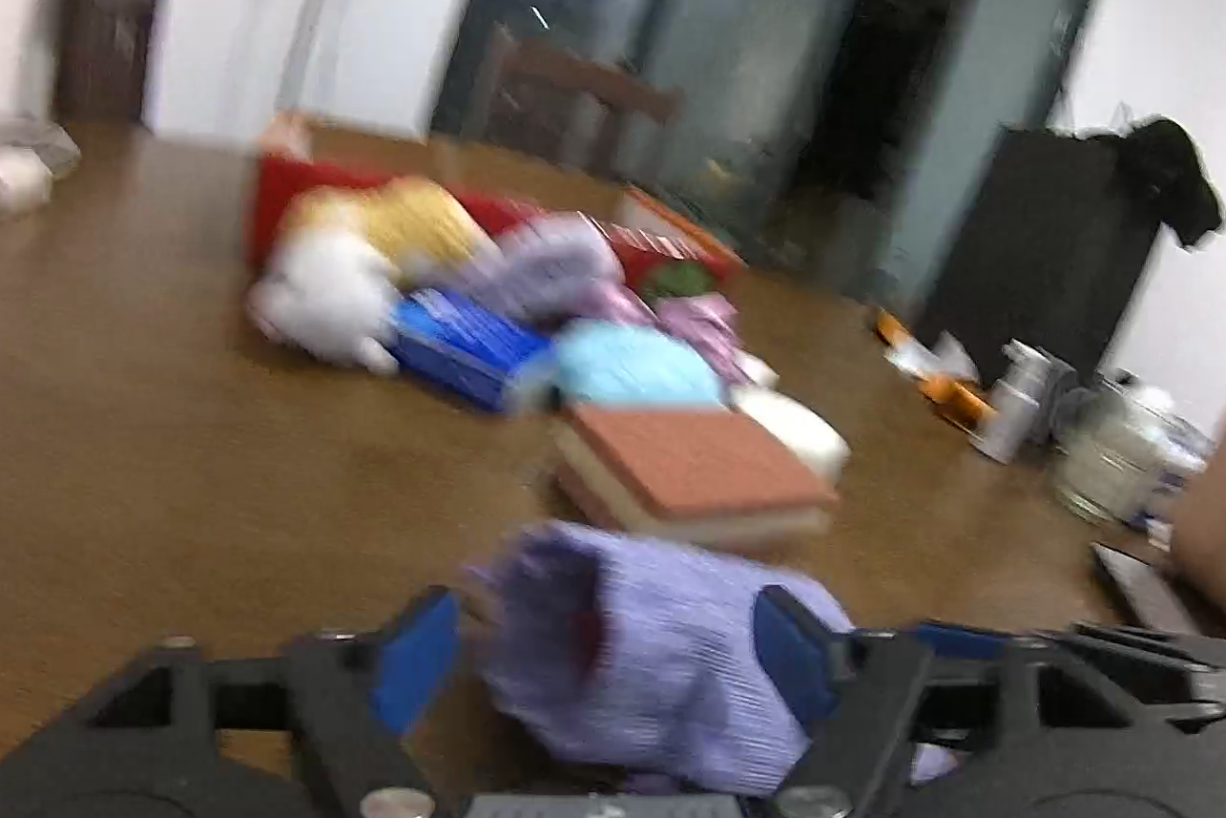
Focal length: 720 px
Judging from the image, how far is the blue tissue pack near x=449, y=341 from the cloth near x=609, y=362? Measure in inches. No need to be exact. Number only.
3

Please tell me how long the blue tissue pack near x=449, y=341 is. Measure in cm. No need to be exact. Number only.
8

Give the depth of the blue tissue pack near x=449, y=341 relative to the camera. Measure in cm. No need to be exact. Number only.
32

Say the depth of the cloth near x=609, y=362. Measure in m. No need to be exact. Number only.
0.34

